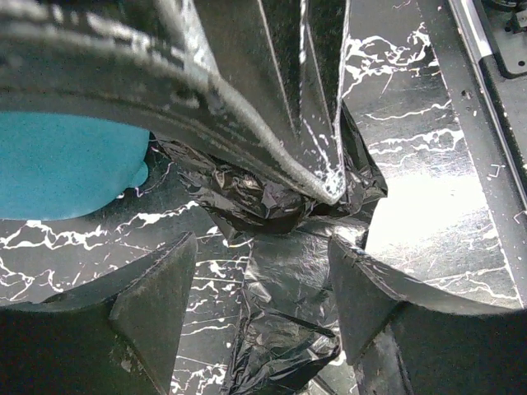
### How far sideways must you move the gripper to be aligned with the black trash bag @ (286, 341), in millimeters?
Right: 24 millimetres.

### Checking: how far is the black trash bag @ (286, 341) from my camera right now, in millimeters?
331 millimetres.

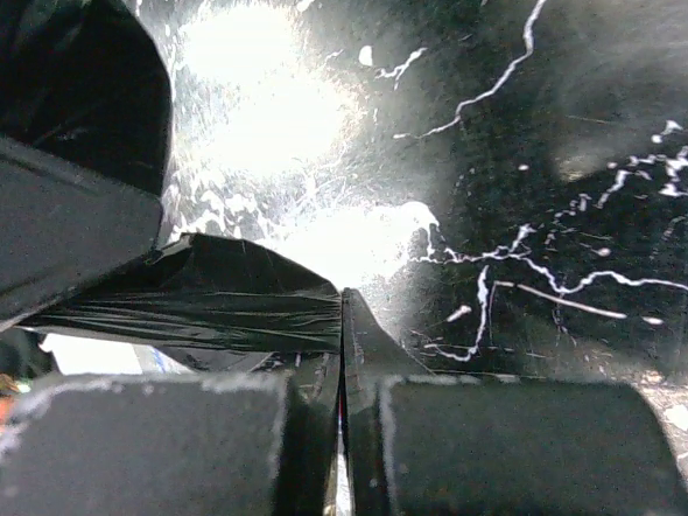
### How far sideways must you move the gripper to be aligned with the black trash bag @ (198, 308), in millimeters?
Left: 32 millimetres.

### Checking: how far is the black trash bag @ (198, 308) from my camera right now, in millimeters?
101 millimetres.

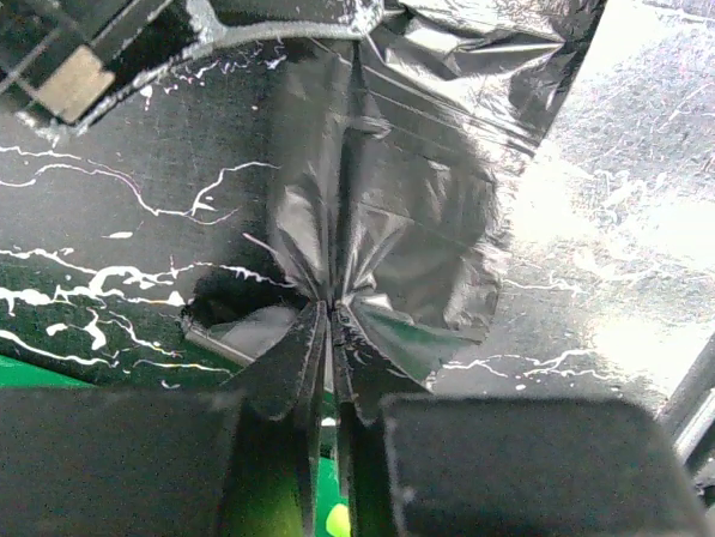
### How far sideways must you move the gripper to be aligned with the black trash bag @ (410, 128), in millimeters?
Right: 32 millimetres.

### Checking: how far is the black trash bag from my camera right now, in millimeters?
186 millimetres.

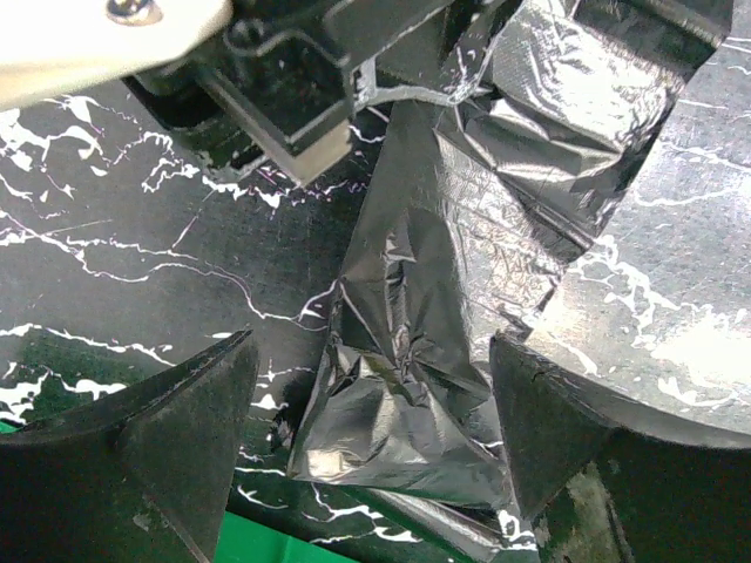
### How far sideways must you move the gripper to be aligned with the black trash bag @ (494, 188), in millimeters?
Right: 48 millimetres.

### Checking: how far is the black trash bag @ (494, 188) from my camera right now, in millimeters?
181 millimetres.

